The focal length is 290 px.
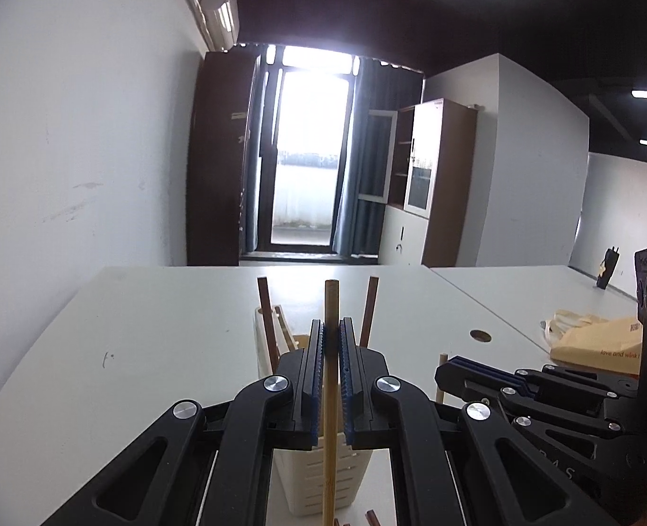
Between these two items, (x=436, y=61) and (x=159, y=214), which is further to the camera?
(x=436, y=61)

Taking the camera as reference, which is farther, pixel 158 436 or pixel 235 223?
pixel 235 223

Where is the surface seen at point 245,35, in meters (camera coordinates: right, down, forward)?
(-0.795, -2.228, 2.134)

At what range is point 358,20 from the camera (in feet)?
6.46

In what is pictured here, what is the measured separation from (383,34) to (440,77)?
74.3 cm

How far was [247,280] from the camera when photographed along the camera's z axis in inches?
29.42

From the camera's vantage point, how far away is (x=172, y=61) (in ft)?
3.62

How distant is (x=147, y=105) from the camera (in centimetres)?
97.1

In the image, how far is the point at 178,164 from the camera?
1629 millimetres

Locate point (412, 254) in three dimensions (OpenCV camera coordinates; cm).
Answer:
(75.6, -7.4, 239.6)

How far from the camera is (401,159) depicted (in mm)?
2576

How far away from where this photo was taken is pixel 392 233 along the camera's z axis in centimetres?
275.0

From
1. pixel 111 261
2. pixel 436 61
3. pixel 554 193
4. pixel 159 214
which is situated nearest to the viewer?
pixel 111 261

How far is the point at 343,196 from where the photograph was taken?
3.01m

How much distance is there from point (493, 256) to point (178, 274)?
2.28 meters

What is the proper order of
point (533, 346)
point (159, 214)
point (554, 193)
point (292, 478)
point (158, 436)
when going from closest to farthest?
point (158, 436)
point (292, 478)
point (533, 346)
point (159, 214)
point (554, 193)

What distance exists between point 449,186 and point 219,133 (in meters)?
1.79

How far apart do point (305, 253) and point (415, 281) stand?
245.9 centimetres

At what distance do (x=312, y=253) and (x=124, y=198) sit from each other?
2395 millimetres

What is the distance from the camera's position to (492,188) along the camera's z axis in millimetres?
1922

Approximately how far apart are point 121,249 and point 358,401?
1.17 metres

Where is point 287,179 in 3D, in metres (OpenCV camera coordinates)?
(-0.397, -0.902, 3.045)

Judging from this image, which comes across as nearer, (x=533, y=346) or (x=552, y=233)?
(x=533, y=346)
